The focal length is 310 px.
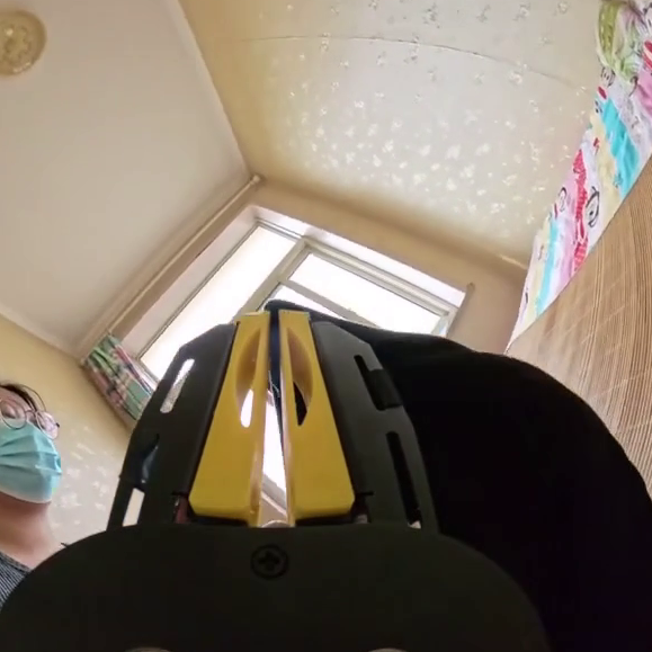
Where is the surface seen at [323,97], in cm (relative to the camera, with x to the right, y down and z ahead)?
(3.8, -141.2, 167.5)

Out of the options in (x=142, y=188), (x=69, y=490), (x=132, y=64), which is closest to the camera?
(x=69, y=490)

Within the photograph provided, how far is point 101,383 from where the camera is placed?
2.059 m

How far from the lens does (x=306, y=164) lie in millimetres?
2325

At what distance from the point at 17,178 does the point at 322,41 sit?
2.032 meters

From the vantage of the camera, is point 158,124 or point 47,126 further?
point 158,124

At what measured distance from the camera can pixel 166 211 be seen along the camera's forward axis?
2379 mm

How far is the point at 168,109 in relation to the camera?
1.835 meters

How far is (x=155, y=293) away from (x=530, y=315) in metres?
2.690

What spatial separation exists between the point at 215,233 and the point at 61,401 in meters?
1.894

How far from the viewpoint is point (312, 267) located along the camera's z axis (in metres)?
2.666

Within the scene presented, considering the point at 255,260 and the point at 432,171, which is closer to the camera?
the point at 432,171

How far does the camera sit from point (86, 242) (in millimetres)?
1896

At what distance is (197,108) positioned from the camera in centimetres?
202.0

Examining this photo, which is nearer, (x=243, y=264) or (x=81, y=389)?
(x=81, y=389)

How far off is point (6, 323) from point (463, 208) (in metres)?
3.213

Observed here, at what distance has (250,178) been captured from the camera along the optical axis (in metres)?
2.850

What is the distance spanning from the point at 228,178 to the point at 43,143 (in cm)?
169.9

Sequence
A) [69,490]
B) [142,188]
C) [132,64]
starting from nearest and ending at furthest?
[69,490] → [132,64] → [142,188]

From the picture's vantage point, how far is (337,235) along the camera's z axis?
2459 mm

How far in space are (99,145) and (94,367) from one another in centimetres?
173.4

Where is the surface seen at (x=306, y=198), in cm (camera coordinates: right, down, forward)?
(-14.5, -111.3, 264.2)

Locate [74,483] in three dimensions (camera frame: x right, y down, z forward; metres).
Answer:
(-1.079, 0.724, 1.006)
